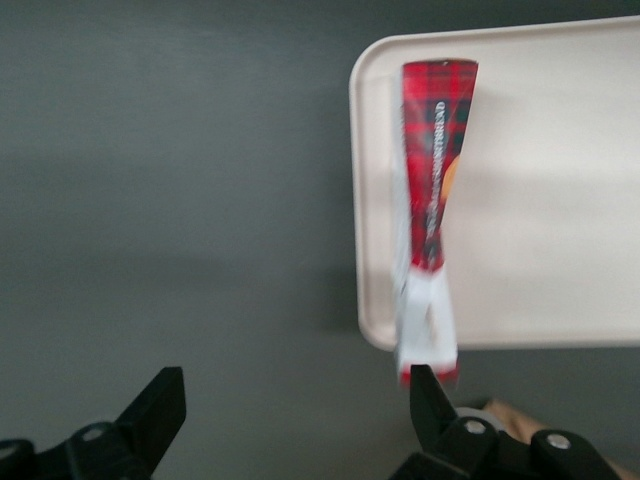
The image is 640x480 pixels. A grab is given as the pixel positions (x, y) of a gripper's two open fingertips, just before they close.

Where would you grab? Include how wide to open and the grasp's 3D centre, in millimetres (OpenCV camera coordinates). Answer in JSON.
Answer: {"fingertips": [[380, 225], [452, 225]], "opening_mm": 47, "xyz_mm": [62, -13, 256]}

